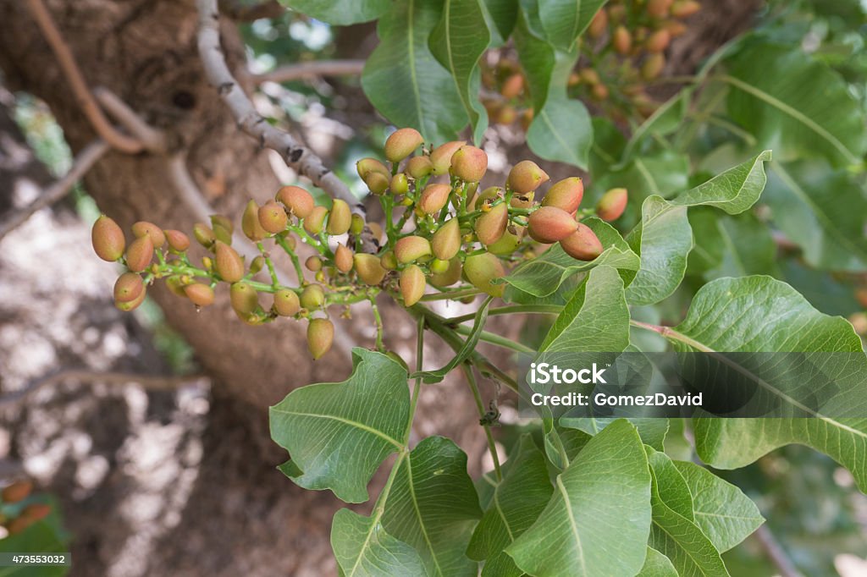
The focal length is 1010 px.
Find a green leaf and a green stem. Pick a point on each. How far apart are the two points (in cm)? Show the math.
Green leaf: pixel (345, 426), depth ≈ 38.3 cm
Green stem: pixel (482, 416), depth ≈ 41.4 cm
Gap in the image plane ≈ 5.4 cm
Depth gap = 41.4 - 38.3 = 3.1 cm
Total distance = √(gap in the image plane² + depth gap²) = √(5.4² + 3.1²) = 6.2 cm
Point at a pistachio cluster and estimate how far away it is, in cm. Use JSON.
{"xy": [400, 258], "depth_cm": 38.4}
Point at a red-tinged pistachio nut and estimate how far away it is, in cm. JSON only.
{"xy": [550, 224], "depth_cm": 37.0}
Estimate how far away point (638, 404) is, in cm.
41.2
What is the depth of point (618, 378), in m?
0.41
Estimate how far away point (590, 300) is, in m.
0.35
